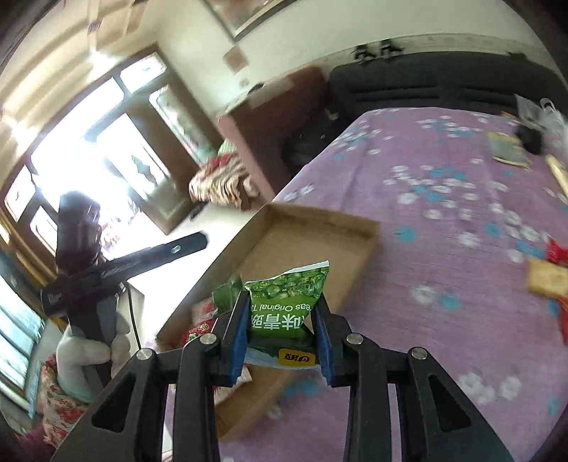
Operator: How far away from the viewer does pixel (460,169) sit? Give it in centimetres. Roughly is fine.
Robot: approx. 25 cm
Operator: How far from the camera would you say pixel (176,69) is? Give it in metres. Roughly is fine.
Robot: approx. 2.18 m
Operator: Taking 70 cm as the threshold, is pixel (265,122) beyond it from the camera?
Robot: yep
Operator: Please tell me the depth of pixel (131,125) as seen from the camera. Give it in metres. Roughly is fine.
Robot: approx. 2.08 m
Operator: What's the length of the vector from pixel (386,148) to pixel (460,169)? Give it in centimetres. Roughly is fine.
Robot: approx. 17 cm
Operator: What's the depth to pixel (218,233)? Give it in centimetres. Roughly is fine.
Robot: approx. 206 cm
